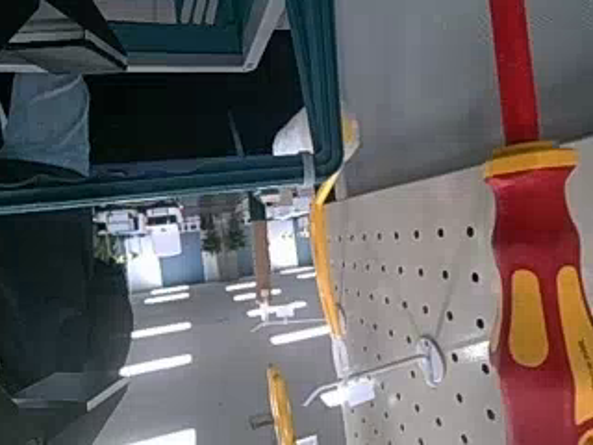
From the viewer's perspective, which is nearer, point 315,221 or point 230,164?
point 230,164

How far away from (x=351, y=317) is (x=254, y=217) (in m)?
0.15

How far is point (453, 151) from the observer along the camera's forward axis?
0.30m

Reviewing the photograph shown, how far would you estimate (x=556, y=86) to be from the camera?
21.3 cm

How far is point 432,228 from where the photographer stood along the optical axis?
0.28 meters

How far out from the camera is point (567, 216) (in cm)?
10.5

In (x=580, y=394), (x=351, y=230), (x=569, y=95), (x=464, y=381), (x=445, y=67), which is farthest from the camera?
(x=351, y=230)

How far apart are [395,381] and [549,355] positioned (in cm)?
27.5

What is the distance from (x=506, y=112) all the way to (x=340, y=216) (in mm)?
318

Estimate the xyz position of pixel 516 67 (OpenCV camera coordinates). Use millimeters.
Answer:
(63, -45, 112)

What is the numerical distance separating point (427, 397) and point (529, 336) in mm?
230

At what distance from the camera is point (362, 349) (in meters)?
0.41

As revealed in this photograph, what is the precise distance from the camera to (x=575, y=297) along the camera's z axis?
103 millimetres

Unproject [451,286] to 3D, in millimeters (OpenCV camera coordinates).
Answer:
(105, 43, 264)

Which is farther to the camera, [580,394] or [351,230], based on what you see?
[351,230]

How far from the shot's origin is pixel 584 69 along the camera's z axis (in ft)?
0.65

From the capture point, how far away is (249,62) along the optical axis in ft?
1.02

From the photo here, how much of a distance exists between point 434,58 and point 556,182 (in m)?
0.24

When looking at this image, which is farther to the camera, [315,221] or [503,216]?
[315,221]

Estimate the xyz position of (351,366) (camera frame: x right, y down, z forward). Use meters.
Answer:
(0.062, 0.161, 0.445)

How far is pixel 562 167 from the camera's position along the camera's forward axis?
0.10m

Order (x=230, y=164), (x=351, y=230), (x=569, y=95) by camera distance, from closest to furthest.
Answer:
(x=230, y=164)
(x=569, y=95)
(x=351, y=230)

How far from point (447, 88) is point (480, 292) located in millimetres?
159
